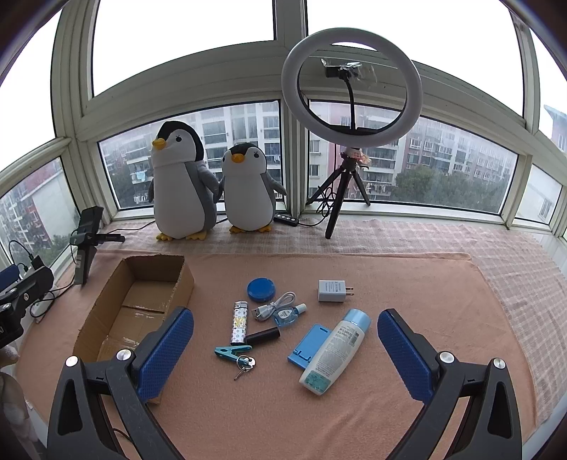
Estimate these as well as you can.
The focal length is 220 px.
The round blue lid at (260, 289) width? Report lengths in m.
0.050 meters
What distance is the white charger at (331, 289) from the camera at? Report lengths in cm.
36.2 centimeters
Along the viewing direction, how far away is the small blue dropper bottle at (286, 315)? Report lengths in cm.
33.2 centimeters
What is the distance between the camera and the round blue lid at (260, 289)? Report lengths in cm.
38.0 centimeters
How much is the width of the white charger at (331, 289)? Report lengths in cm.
3.8 centimeters
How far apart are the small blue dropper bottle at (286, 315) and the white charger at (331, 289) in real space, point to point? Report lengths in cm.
9.0 centimeters
